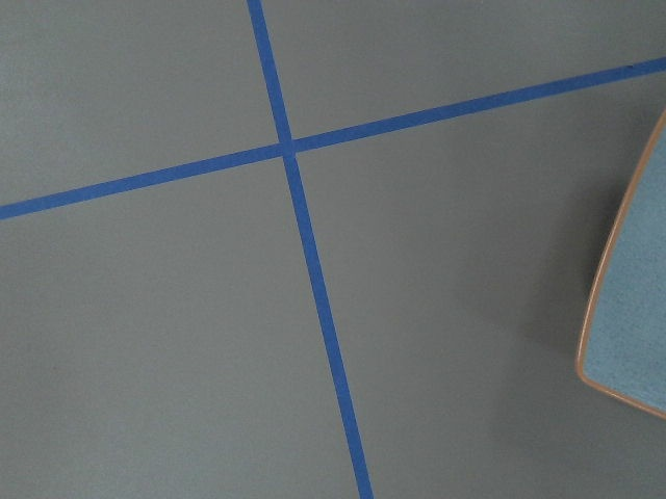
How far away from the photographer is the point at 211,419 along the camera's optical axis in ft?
1.191

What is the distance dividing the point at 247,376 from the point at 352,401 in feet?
0.267

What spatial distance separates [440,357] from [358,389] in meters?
0.067

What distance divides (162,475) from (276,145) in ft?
0.864

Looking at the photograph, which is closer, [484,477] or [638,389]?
[638,389]

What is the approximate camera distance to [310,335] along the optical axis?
36.3 cm

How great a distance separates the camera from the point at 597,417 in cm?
36.5

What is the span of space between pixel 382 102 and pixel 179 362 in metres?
0.247

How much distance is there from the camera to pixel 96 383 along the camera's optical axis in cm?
36.2

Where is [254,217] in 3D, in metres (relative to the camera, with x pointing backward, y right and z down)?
(-0.362, -0.059, -0.025)

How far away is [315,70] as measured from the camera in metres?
0.362

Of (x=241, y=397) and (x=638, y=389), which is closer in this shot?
(x=638, y=389)

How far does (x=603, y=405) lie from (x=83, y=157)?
434 mm

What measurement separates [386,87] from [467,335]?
0.196 m

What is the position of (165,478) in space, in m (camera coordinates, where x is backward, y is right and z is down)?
(-0.363, -0.126, 0.171)

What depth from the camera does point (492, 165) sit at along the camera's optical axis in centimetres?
36.3

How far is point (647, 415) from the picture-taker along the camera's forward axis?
14.38 inches

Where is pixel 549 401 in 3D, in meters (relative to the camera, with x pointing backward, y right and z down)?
(-0.365, 0.164, 0.114)

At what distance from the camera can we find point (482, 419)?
365 mm

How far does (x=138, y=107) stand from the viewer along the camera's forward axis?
361 mm
